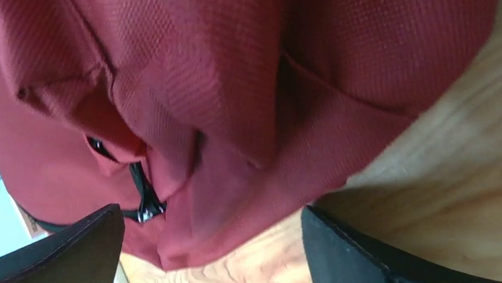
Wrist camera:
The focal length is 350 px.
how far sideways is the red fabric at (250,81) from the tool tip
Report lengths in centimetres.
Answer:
Right 1.3 centimetres.
